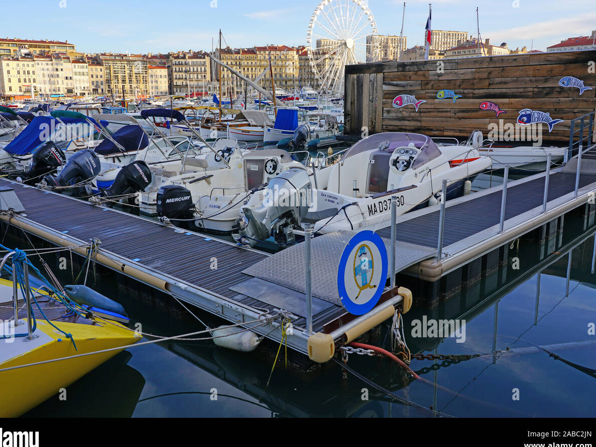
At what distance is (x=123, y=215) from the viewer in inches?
385

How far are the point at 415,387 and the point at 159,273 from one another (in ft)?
11.5

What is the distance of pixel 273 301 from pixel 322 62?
1501 inches

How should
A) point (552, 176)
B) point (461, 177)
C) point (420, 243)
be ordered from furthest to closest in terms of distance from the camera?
point (552, 176)
point (461, 177)
point (420, 243)

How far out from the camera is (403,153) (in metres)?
9.75

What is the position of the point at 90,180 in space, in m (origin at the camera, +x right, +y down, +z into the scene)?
(-5.33, -1.09, 12.74)

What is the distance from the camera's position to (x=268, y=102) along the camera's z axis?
58447mm

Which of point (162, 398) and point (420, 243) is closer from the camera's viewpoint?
point (162, 398)

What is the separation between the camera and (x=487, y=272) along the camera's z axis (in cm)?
804

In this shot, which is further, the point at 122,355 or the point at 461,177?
the point at 461,177

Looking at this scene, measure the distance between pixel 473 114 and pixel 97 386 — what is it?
1712 cm

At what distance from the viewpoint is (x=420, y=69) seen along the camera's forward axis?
19.5 metres

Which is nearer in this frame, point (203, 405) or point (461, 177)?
point (203, 405)

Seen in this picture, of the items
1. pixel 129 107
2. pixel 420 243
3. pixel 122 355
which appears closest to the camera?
pixel 122 355

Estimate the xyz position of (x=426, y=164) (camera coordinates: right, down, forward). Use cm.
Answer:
(254, -117, 991)

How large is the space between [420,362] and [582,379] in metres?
1.63

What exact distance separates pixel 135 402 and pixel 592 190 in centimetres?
1105

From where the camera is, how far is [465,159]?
37.2 ft

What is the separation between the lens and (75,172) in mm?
12912

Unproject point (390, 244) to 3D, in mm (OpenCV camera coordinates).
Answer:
(1203, 272, 6521)

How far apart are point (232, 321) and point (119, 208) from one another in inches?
312

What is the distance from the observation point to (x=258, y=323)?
5.10 metres

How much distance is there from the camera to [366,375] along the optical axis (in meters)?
5.30
